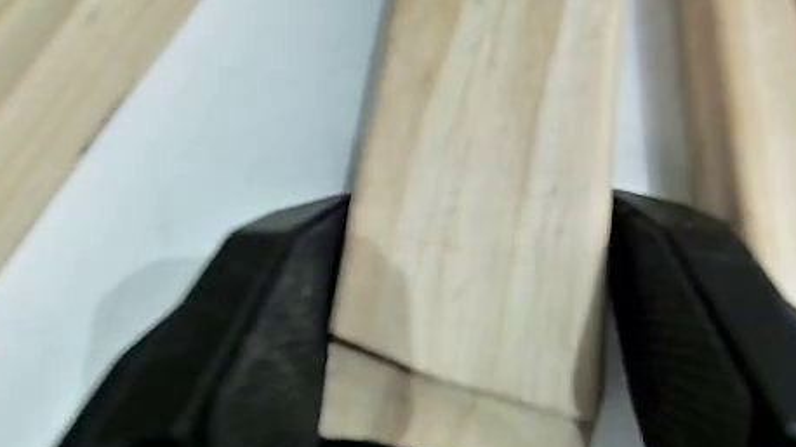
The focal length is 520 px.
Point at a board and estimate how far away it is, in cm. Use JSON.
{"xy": [470, 293], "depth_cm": 8.2}
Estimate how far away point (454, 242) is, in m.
0.09
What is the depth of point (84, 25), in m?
0.11
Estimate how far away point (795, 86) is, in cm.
9.1
